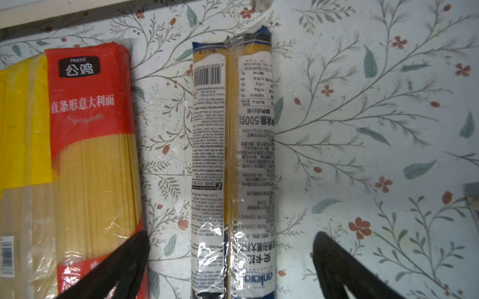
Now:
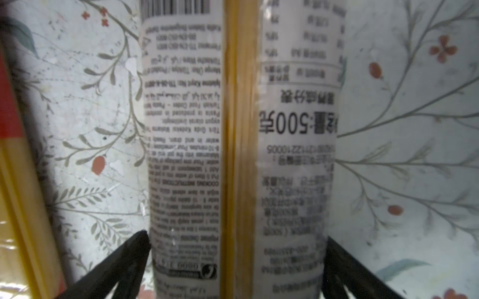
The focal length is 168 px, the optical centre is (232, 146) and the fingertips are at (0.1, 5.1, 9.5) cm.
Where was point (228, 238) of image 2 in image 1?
[227, 170]
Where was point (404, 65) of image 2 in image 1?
[310, 98]
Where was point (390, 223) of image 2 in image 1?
[316, 177]
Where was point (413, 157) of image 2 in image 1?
[322, 141]
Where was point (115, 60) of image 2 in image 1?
[178, 101]
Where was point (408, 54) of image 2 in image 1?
[311, 93]
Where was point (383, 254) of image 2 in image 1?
[315, 195]
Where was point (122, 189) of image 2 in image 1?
[176, 161]
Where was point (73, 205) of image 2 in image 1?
[151, 170]
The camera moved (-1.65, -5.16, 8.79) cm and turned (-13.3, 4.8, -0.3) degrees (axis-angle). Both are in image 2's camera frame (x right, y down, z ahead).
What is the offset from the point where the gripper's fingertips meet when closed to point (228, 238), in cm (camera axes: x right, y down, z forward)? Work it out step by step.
In image 1: (227, 170)
Lens distortion: small
Without the rotation = (227, 170) rotated by (13.3, -4.8, 0.3) degrees = (213, 131)
Parallax in y = 131 − 238 = -107 px
Pixels from centre = 131 − 146 = -15 px
Depth = (focal length × move down − pixels from centre × move ahead) ÷ parallax = (168 × (-5.16) − (-15) × 8.79) ÷ (-107) = (-866.88 − (-131.85)) ÷ (-107) = -735.03 ÷ (-107) = 6.9 cm
Right of the camera ≈ -0.1 cm
Down from the camera ≈ 3.5 cm
From the fingertips = (right, down, depth) − fingertips = (-0.1, 3.5, 6.9) − (0.1, 5.1, 9.5) = (-0.2, -1.6, -2.6) cm
Would closing now pinch that exact spot? no
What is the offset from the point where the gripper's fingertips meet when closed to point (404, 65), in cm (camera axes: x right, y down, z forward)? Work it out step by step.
In image 1: (310, 98)
Lens distortion: small
Without the rotation = (310, 98) rotated by (13.3, -4.8, 0.3) degrees = (301, 55)
Parallax in x = 301 − 404 = -103 px
Pixels from centre = 301 − 232 = 69 px
Depth = (focal length × move right − pixels from centre × move ahead) ÷ parallax = (168 × (-1.65) − 69 × 8.79) ÷ (-103) = (-277.2 − 606.51) ÷ (-103) = -883.71 ÷ (-103) = 8.6 cm
Right of the camera ≈ 8.8 cm
Down from the camera ≈ -3.9 cm
From the fingertips = (right, down, depth) − fingertips = (8.8, -3.9, 8.6) − (0.1, 5.1, 9.5) = (8.7, -9.0, -0.9) cm
Would closing now pinch that exact spot? no
